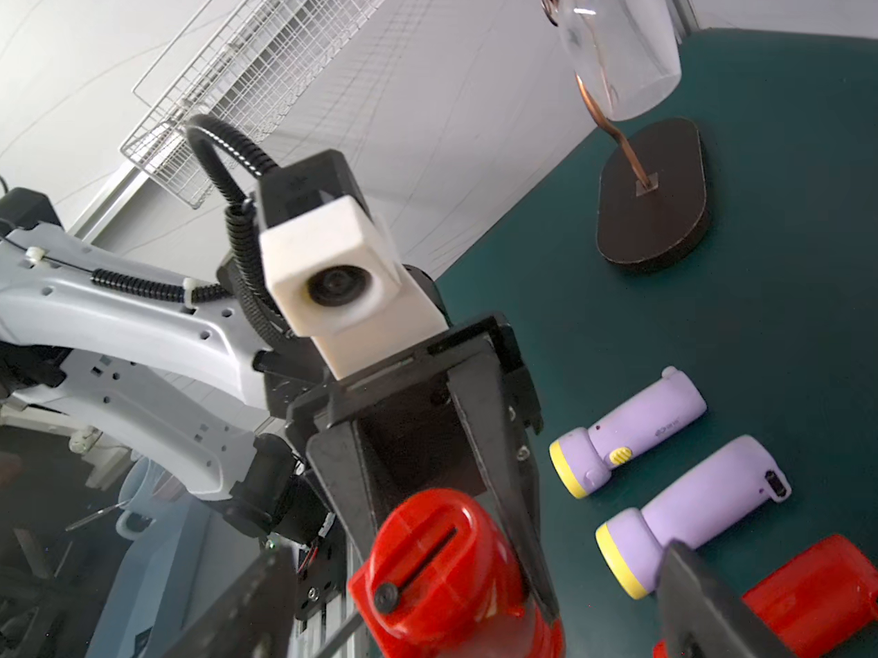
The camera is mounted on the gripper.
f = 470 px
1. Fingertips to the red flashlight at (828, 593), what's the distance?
About 0.210 metres
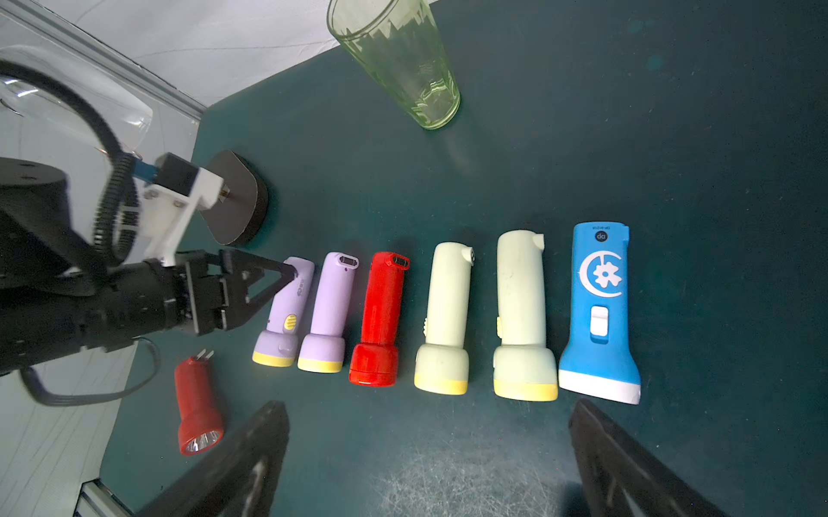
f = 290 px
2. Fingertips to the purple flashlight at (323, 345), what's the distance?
About 0.242 metres
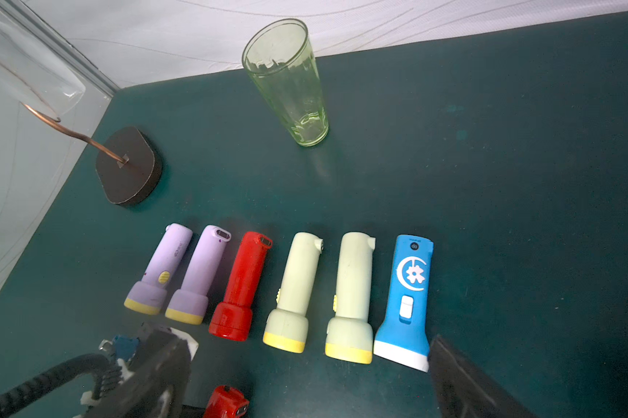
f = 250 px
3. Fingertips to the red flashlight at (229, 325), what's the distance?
About 0.209 metres
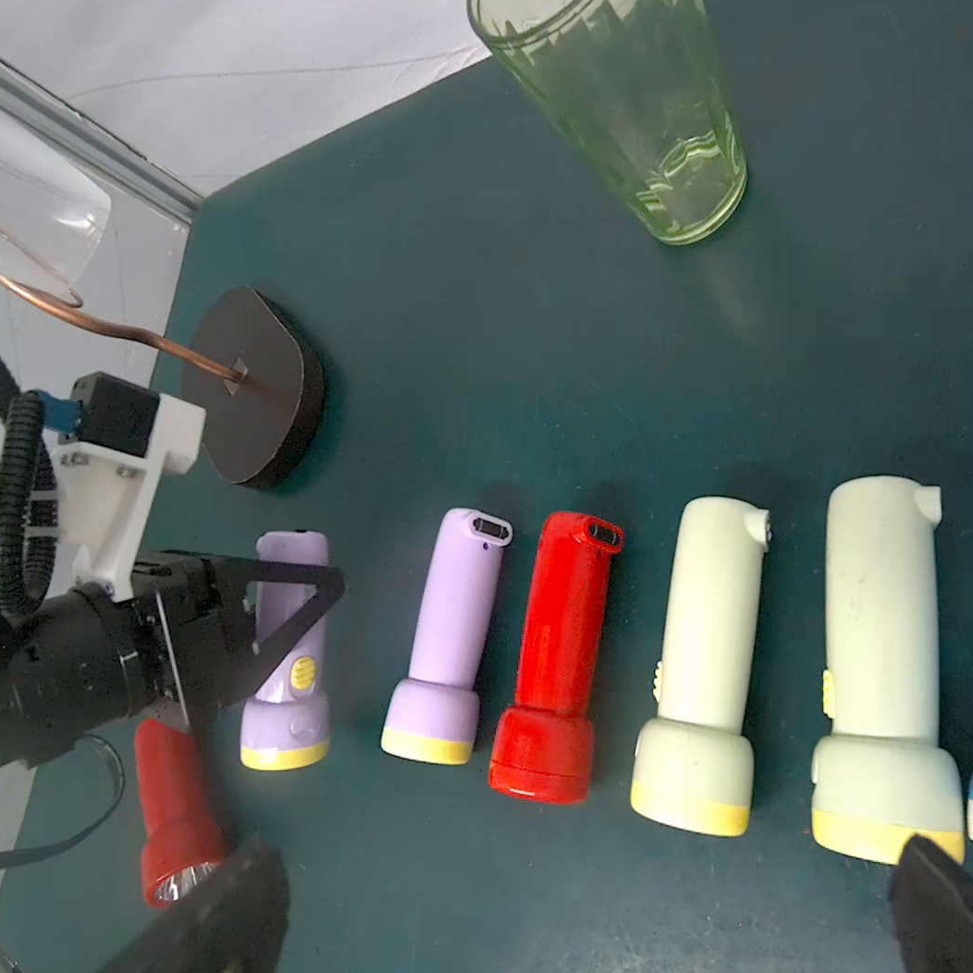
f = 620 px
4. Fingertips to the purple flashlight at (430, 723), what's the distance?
About 0.231 metres
